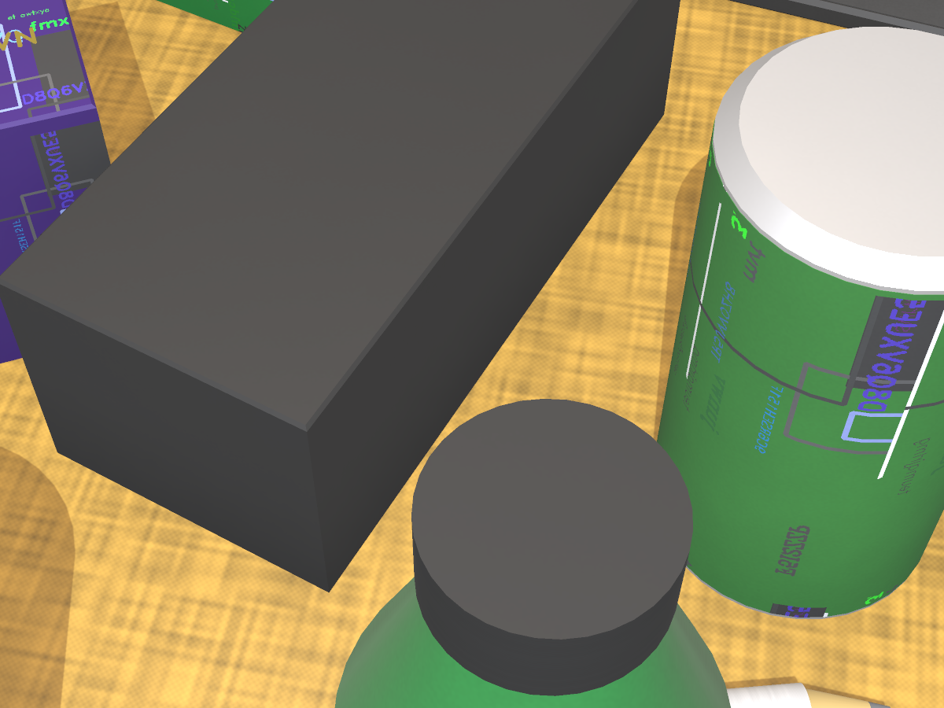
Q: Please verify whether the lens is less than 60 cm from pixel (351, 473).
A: Yes
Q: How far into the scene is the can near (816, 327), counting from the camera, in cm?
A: 26.7 cm
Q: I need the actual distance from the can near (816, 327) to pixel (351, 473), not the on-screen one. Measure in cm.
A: 11.2 cm
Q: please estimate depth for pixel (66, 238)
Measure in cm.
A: 32.9 cm
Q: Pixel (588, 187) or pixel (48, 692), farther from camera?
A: Pixel (588, 187)
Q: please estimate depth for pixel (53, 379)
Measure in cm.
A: 34.3 cm
